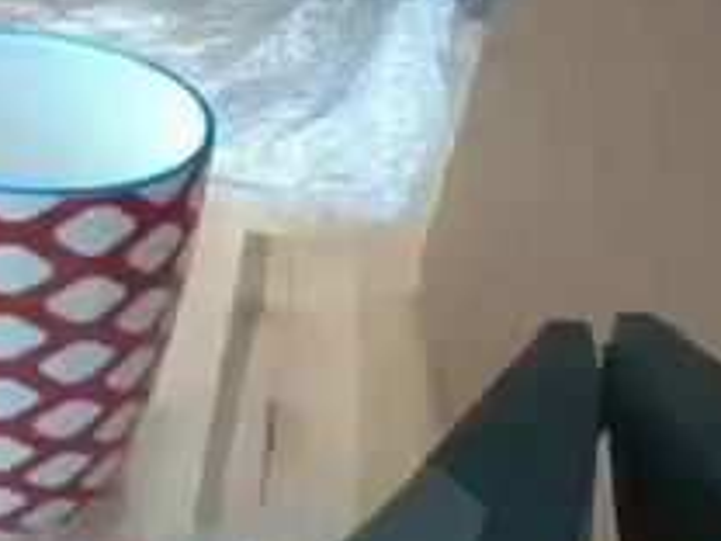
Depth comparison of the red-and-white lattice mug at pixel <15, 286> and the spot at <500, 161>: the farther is the spot at <500, 161>.
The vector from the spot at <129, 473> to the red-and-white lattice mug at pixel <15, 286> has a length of 0.09 m.
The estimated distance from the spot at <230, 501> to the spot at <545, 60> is 0.15 m.
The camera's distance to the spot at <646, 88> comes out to 0.23 m.
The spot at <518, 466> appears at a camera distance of 0.07 m.
